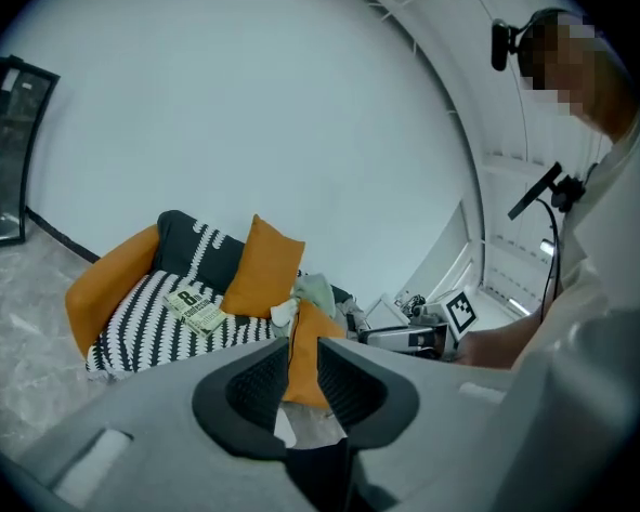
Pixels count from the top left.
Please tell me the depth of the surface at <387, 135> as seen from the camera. 1.072 m, roughly.
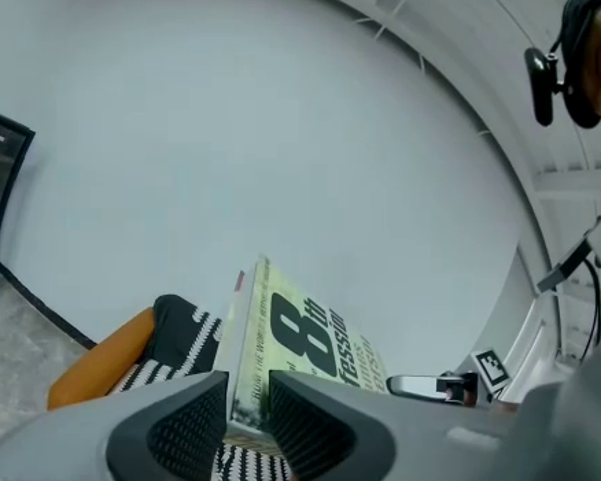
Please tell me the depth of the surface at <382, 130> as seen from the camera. 0.424 m, roughly.
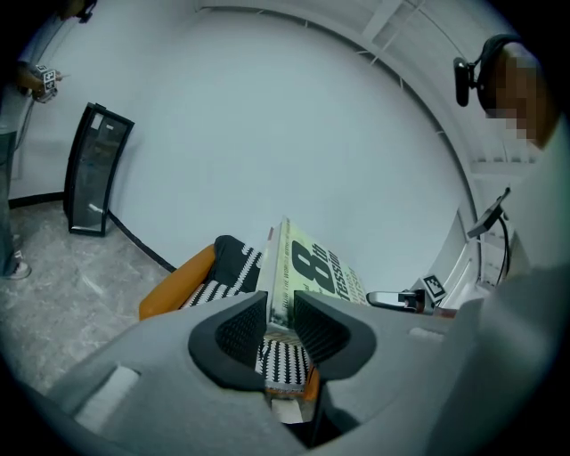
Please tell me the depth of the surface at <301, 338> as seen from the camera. 0.091 m, roughly.
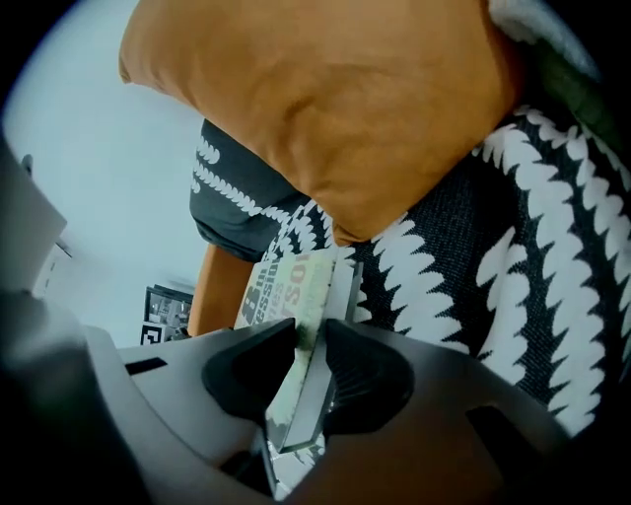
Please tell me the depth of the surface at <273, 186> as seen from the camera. 0.318 m, roughly.
